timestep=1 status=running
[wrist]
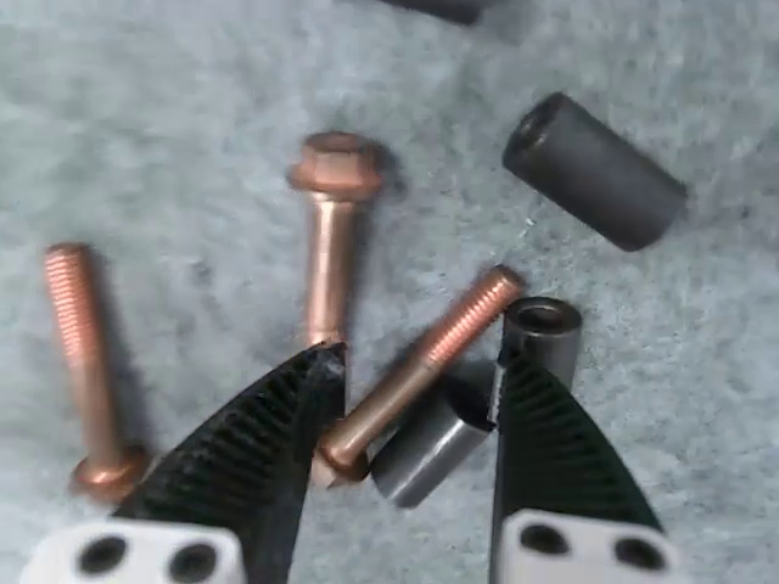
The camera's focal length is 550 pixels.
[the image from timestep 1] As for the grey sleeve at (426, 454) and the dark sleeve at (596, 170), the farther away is the grey sleeve.
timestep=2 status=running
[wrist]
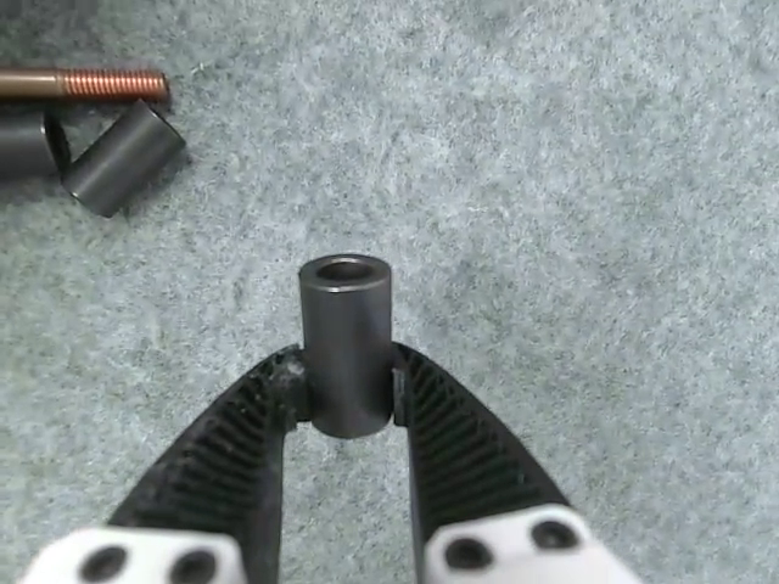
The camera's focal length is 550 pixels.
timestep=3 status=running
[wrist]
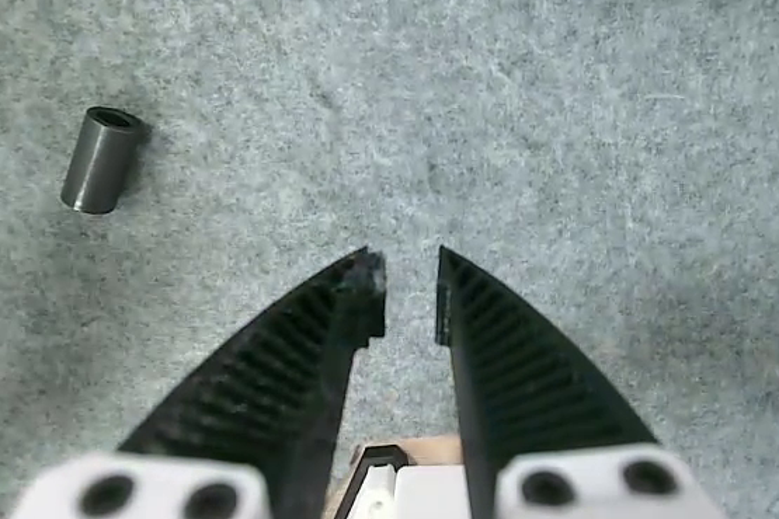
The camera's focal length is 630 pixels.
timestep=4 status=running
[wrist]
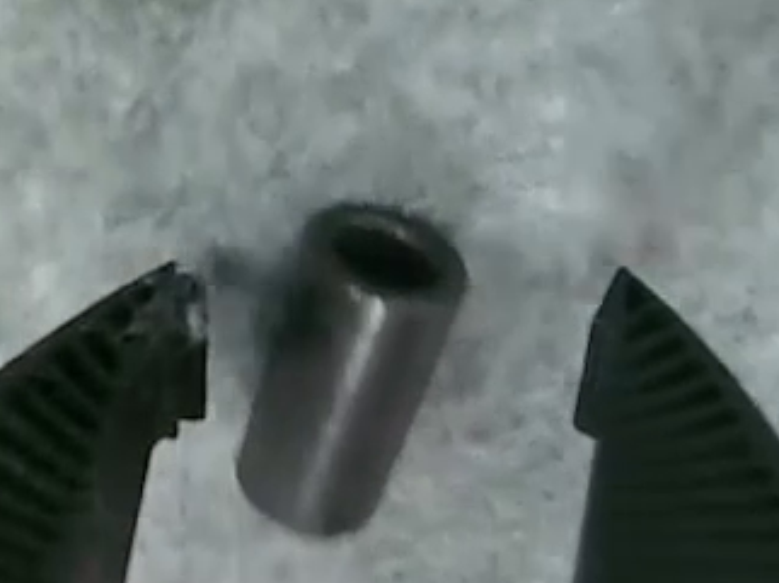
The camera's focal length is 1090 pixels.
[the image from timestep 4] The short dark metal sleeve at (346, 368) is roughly two centimetres across.
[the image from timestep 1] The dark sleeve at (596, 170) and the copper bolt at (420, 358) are six centimetres apart.
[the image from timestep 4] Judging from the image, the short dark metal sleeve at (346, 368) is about four centimetres long.
